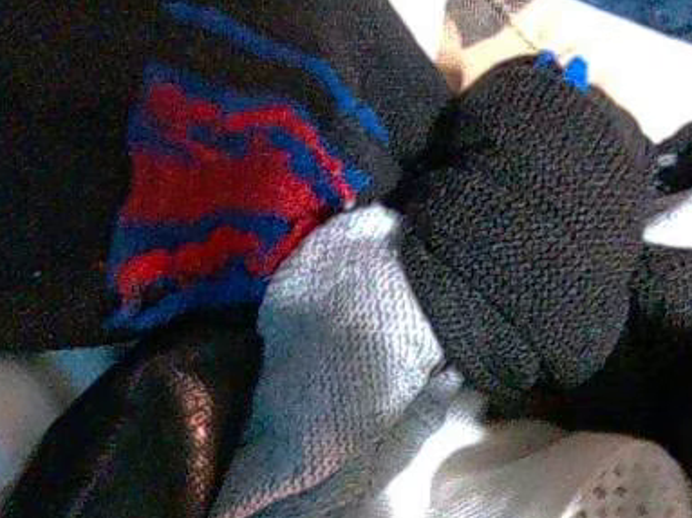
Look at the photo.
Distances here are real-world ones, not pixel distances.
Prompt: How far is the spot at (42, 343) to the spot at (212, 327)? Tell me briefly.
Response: I get 0.7 in.

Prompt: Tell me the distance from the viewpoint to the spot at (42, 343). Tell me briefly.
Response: The spot at (42, 343) sits about 3.2 in away.

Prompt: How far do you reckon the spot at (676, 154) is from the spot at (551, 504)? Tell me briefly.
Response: Roughly 2.1 in in a straight line.

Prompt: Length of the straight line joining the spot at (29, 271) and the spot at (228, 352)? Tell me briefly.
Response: Around 0.9 in, point to point.

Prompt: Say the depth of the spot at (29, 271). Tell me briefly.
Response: I'd say 3.1 in.

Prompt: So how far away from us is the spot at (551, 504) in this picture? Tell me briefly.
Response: It's roughly 3.0 in from the lens.

